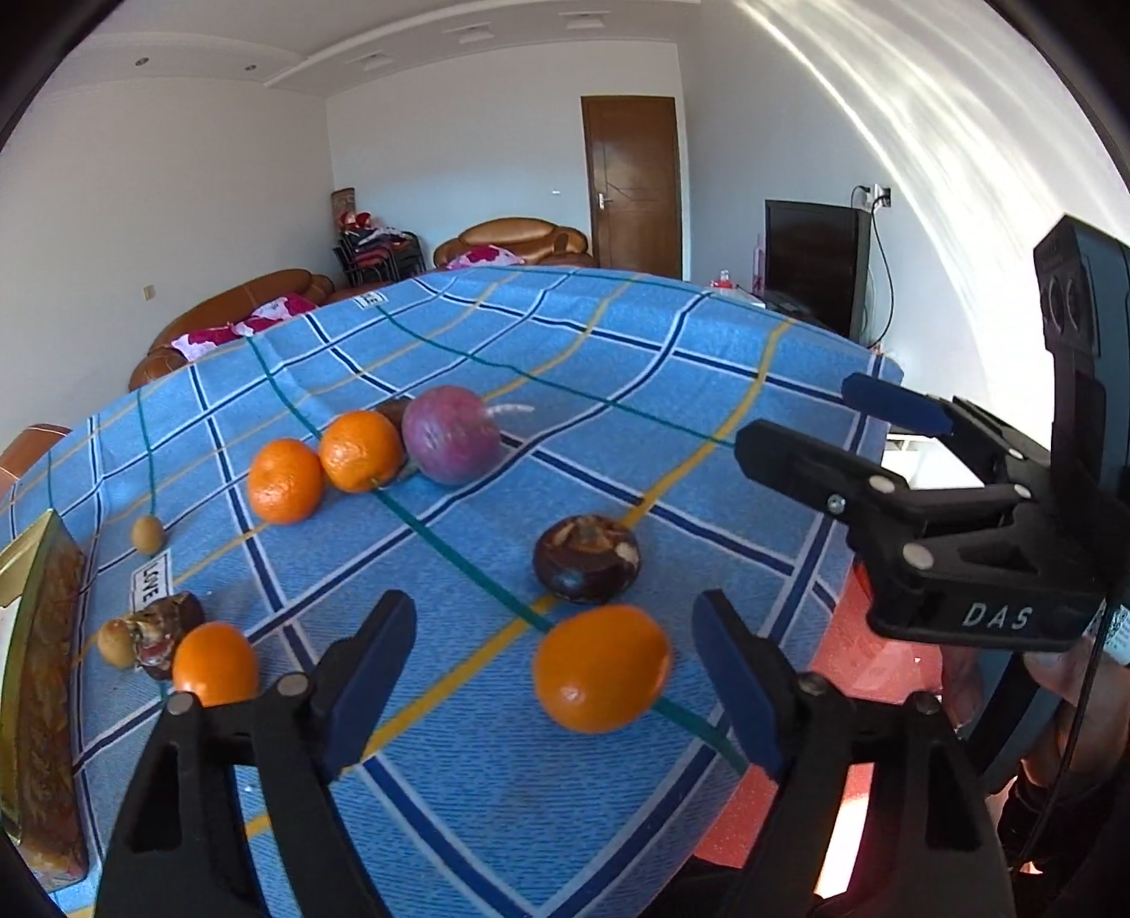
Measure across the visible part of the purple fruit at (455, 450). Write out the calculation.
Physical span ~ 4.8 cm
Edges: (446, 485), (473, 391)
Apparent span = sqrt((473 - 446)**2 + (485 - 391)**2) = 98 px
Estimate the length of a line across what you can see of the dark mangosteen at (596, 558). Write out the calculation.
Physical span ~ 3.9 cm
Edges: (534, 550), (639, 565)
Apparent span = sqrt((639 - 534)**2 + (565 - 550)**2) = 106 px
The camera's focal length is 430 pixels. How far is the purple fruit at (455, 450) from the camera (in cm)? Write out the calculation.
Depth = focal length * physical span / apparent span = 430 * 4.8 / 98 = 21.1 cm
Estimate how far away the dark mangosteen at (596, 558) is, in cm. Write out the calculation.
Depth = focal length * physical span / apparent span = 430 * 3.9 / 106 = 15.8 cm
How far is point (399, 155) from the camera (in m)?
3.152
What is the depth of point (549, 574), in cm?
15.3
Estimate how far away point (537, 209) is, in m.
3.500
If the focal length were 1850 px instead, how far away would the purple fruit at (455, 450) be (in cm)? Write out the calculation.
Depth = focal length * physical span / apparent span = 1850 * 4.8 / 98 = 90.6 cm
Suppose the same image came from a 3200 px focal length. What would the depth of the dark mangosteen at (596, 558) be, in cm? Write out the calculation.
Depth = focal length * physical span / apparent span = 3200 * 3.9 / 106 = 117.7 cm
